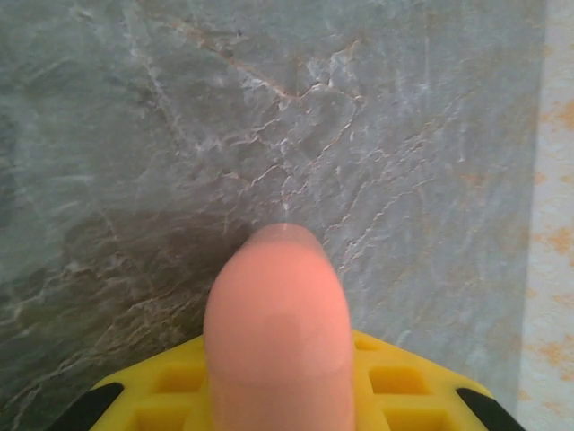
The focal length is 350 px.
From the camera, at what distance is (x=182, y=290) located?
0.271ft

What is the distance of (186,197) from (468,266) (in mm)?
211

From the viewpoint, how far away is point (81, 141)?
0.213 feet

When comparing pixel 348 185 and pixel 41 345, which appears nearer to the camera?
pixel 41 345

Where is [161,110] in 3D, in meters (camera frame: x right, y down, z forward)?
(-0.026, -0.023, 0.075)

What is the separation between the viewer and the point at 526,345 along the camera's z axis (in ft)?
1.458

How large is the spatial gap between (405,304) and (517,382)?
1.075 feet

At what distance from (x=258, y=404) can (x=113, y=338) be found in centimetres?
4.0

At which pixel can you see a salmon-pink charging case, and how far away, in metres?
(278,314), 0.049 metres

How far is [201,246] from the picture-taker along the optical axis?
85 mm

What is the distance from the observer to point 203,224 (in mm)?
85

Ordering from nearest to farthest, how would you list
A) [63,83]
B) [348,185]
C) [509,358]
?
1. [63,83]
2. [348,185]
3. [509,358]

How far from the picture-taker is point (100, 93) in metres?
0.067

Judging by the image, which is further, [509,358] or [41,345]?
[509,358]

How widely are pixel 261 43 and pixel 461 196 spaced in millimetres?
166

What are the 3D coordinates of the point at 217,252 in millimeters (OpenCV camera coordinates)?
(-16, 9, 89)

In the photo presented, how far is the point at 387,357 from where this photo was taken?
2.71 inches

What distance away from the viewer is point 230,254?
92mm
